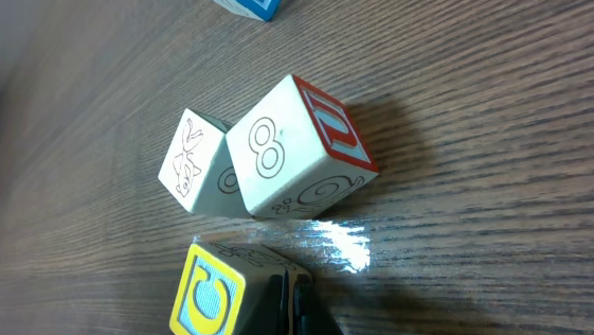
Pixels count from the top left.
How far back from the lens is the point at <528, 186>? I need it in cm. 8.1 cm
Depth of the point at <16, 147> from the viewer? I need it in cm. 46.4 cm
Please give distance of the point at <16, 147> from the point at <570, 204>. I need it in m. 0.596 m
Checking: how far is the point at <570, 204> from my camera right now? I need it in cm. 7.5 cm
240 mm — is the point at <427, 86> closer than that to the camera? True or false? true
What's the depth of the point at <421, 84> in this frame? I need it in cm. 10.2 cm
